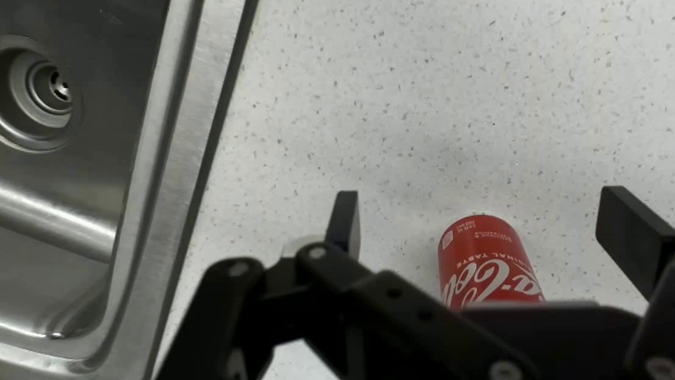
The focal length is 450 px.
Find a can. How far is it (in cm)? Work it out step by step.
Location: (485, 258)
Edges: (438, 264), (526, 257)
Size in pixels = √((526 − 438)² + (264 − 257)²) = 88 px
True size ≈ 5.4 cm
Depth = focal length × true size ÷ size in pixels = 450 × 5.4 ÷ 88 = 27.6 cm
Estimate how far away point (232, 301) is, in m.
0.10
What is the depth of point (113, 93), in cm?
41.7
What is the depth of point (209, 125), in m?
0.27
